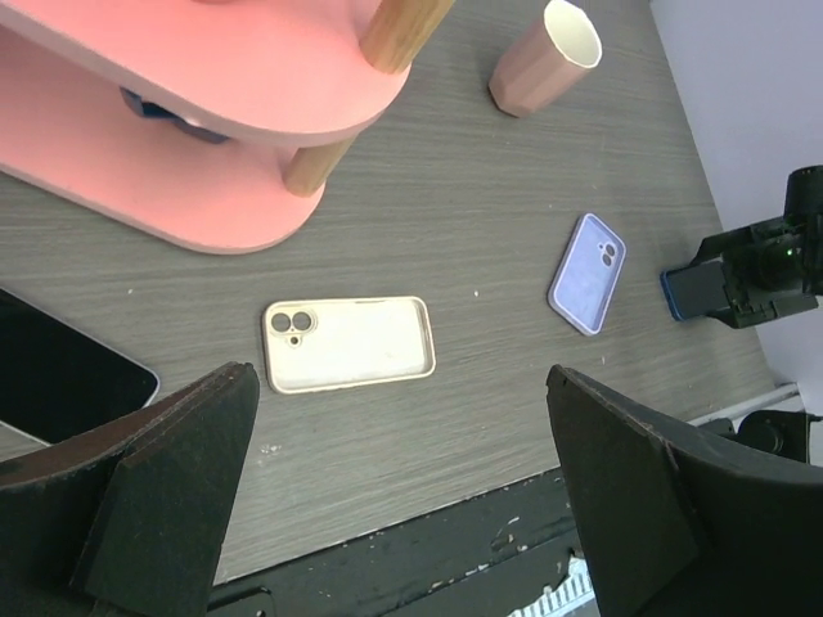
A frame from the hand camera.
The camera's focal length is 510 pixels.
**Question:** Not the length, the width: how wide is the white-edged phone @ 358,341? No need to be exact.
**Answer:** Looks like 75mm.

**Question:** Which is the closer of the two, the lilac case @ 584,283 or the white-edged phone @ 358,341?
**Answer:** the white-edged phone

